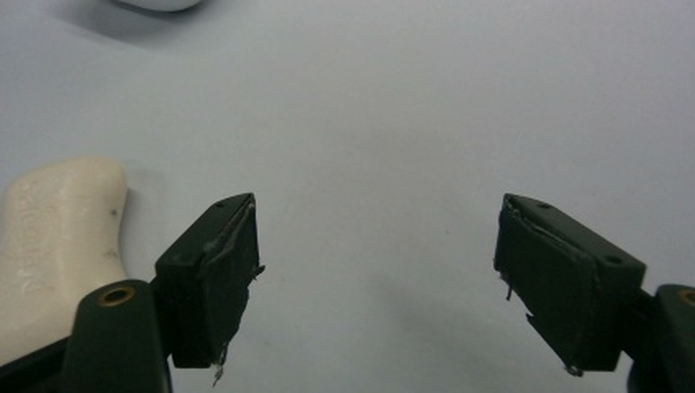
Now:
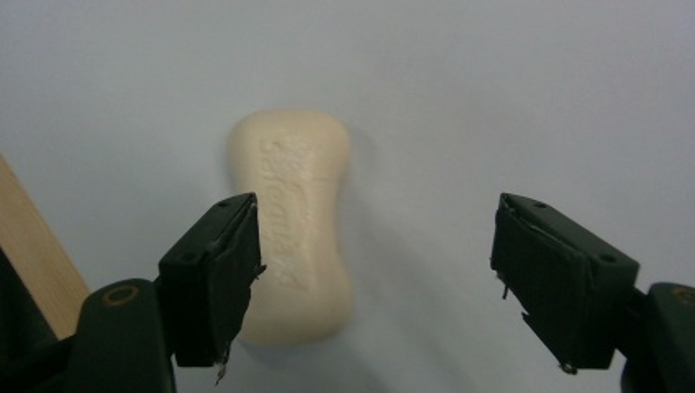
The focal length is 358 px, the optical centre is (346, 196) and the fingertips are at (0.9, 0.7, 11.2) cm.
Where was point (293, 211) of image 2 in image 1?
[45, 228]
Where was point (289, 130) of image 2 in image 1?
[49, 170]
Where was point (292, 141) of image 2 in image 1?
[49, 176]
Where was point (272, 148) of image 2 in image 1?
[30, 186]
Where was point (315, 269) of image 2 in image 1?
[66, 267]
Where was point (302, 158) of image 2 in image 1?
[57, 184]
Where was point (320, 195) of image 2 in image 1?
[77, 209]
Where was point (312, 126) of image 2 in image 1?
[74, 162]
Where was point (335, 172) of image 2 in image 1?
[98, 191]
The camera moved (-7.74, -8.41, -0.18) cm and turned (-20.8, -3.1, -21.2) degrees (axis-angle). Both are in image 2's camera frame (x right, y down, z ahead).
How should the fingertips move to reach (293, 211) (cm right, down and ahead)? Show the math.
Same point in image 1: (45, 228)
Lens distortion: small
With the camera's turn undone = (45, 228) rotated by (20.8, 3.1, 21.2) degrees = (85, -16)
Shift in y = -16 - 211 = -227 px
Pixels from centre = -16 - 196 = -212 px
Depth = (focal length · move down - pixels from centre · move ahead) / shift = (358 · (-8.41) - (-212) · (-0.18)) / (-227) = (-3010.78 - 38.16) / (-227) = -3048.94 / (-227) = 13.4 cm
Right of the camera = (x - centre x) · depth / focal length = (293 - 346) · 13.4 / 358 = -2.0 cm
Down from the camera = (y - centre y) · depth / focal length = (211 - 196) · 13.4 / 358 = 0.6 cm
Offset = (right, down, depth) - fingertips = (-2.0, 0.6, 13.4) - (0.9, 0.7, 11.2) = (-2.9, -0.1, 2.2) cm
Between the fingers? no
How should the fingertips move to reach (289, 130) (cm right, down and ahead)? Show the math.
Same point in image 1: (49, 170)
Lens distortion: small
With the camera's turn undone = (49, 170) rotated by (20.8, 3.1, 21.2) degrees = (94, -84)
Shift in y = -84 - 130 = -214 px
Pixels from centre = -84 - 196 = -280 px
Depth = (focal length · move down - pixels from centre · move ahead) / shift = (358 · (-8.41) - (-280) · (-0.18)) / (-214) = (-3010.78 - 50.4) / (-214) = -3061.18 / (-214) = 14.3 cm
Right of the camera = (x - centre x) · depth / focal length = (289 - 346) · 14.3 / 358 = -2.3 cm
Down from the camera = (y - centre y) · depth / focal length = (130 - 196) · 14.3 / 358 = -2.6 cm
Offset = (right, down, depth) - fingertips = (-2.3, -2.6, 14.3) - (0.9, 0.7, 11.2) = (-3.2, -3.3, 3.1) cm
Between the fingers? no
